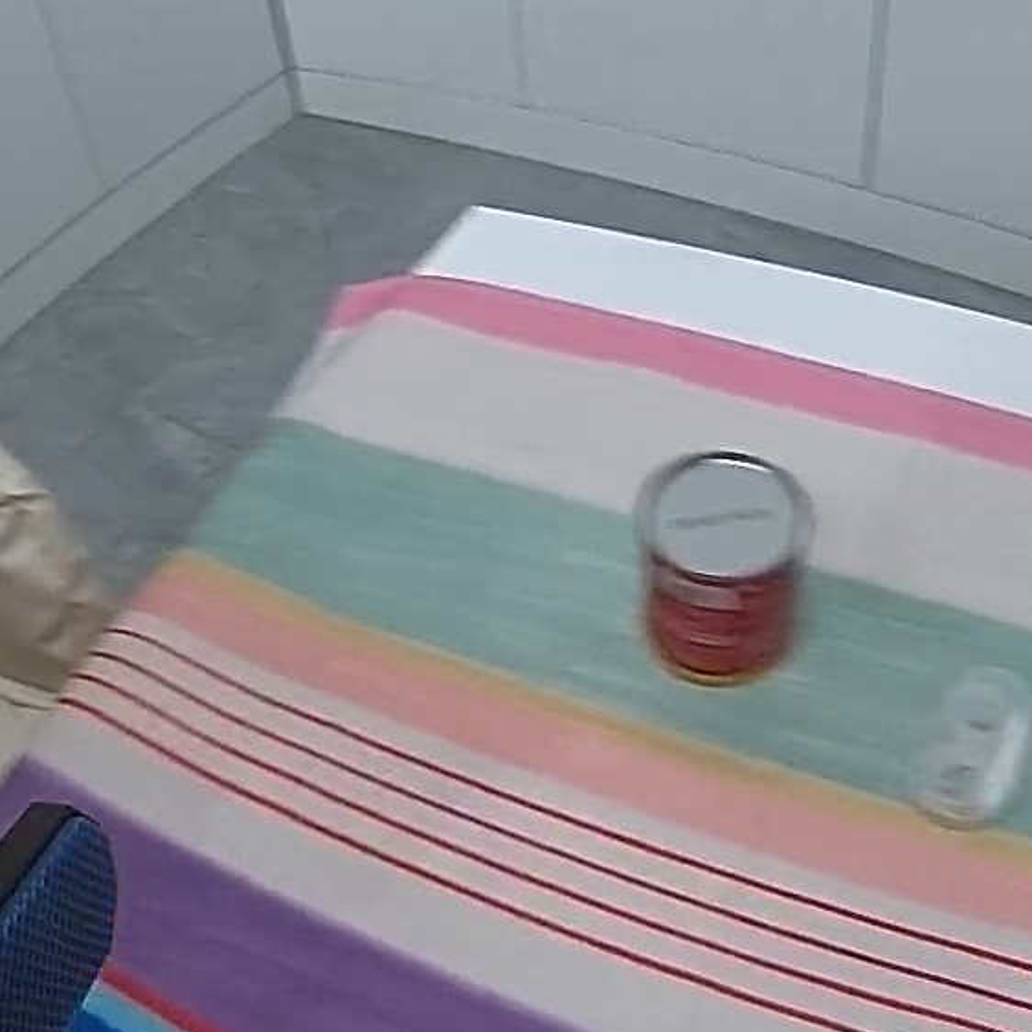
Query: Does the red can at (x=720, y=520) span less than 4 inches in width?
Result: yes
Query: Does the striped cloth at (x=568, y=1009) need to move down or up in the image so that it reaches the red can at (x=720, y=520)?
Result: up
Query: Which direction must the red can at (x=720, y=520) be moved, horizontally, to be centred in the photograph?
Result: left
